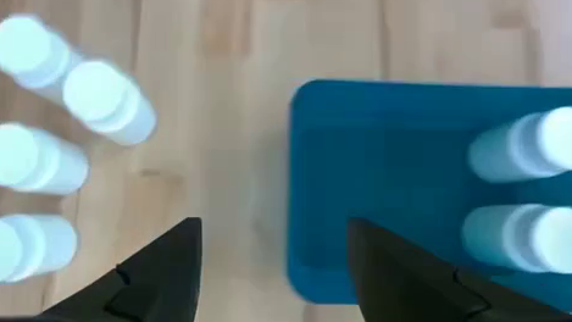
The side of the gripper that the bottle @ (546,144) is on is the right.
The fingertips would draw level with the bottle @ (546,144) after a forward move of 12 cm.
